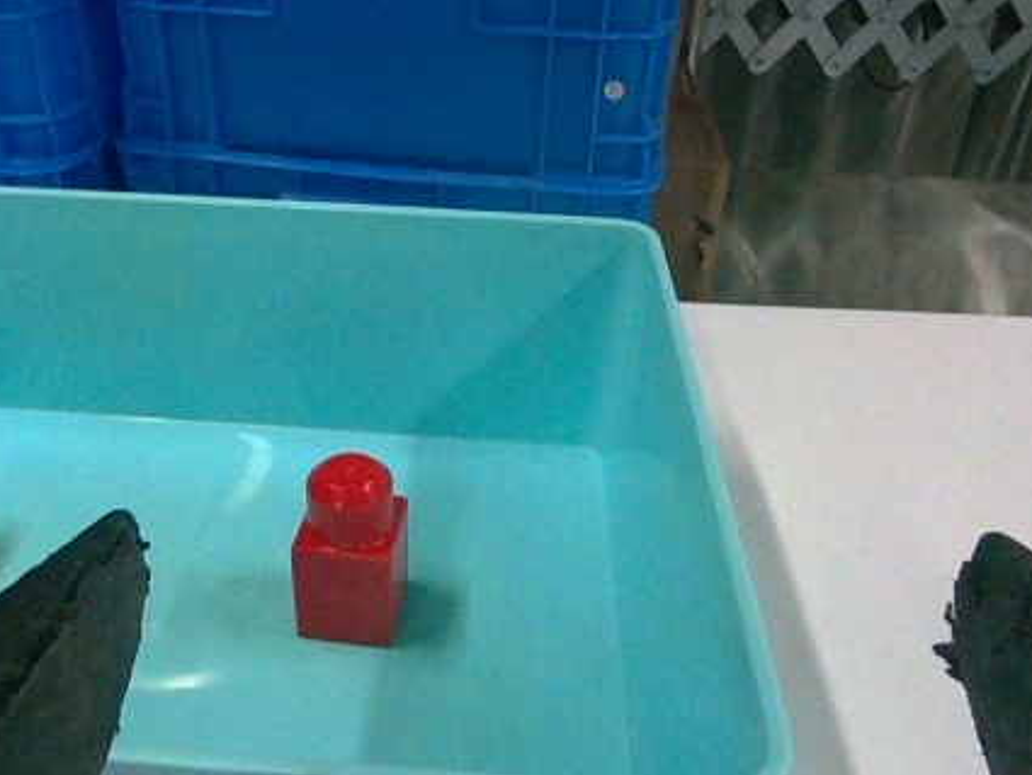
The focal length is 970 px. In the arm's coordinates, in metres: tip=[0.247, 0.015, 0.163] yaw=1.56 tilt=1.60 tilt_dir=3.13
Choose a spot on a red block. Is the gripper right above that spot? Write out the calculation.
Red block: pixel (353, 555)
Where the gripper would land: below the image
Gap right in the image ≈ -0.042 m
Gap up in the image ≈ 0.144 m
Image right, in the arm's axes = (cos(yaw), sin(yaw)) = (cos(1.56), sin(1.56)) = (0.011, 1.000)
Image up, in the arm's axes = (-sin(yaw), cos(yaw)) = (-1.000, 0.011)
Move = gap right · image right + gap up · image up = -0.042 · (0.011, 1.000) + 0.144 · (-1.000, 0.011) = (-0.144, -0.040) m
New position = tip + move = (0.247, 0.015) + (-0.144, -0.040) = (0.103, -0.025) m
Distance to move = √((-0.144)² + (-0.040)²) = 0.149 m
Lined up (within 0.02 m)? 0.149 ≥ 0.02, so no
